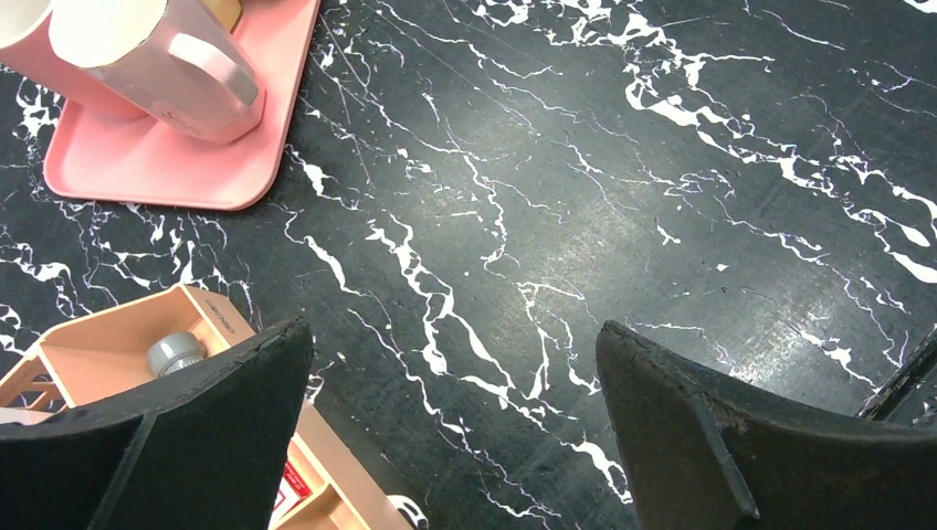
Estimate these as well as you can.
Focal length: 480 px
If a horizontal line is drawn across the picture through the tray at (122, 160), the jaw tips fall below it.
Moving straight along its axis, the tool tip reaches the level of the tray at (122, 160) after 24 centimetres.
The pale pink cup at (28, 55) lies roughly 36 centimetres from the fingertips.
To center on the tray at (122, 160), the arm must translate left.
